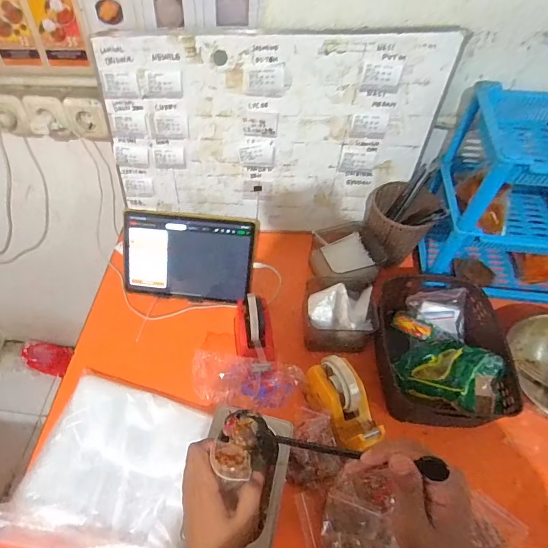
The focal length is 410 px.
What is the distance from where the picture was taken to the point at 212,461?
0.41m

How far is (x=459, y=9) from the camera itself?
0.67 meters

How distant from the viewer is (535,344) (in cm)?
77.1

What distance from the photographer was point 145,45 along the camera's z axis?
672 millimetres

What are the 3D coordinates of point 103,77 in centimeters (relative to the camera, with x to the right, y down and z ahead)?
(-30.5, -34.4, 70.0)

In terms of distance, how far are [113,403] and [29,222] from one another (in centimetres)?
70.7

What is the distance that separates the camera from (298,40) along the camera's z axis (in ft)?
2.23

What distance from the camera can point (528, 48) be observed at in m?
0.72

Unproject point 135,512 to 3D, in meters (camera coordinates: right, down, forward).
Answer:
(-0.205, 0.351, 0.549)

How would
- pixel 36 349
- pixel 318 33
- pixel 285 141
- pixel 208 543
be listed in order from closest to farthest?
pixel 208 543
pixel 318 33
pixel 285 141
pixel 36 349

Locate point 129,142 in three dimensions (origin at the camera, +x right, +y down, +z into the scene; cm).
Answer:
(-29.1, -25.6, 78.0)

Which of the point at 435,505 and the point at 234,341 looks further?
the point at 234,341

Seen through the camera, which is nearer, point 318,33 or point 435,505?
point 435,505

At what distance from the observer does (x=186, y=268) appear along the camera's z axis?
786 millimetres

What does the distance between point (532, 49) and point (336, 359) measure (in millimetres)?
570

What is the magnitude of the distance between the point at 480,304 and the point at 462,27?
43.8 centimetres

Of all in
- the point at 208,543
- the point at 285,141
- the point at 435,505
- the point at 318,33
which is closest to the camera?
the point at 435,505

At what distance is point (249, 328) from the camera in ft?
2.27

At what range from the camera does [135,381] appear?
68.9 centimetres

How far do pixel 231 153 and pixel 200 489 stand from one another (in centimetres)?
60.4

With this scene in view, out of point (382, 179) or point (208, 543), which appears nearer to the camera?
point (208, 543)

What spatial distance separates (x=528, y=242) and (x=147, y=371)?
0.74m

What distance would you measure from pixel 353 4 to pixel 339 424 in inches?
24.98
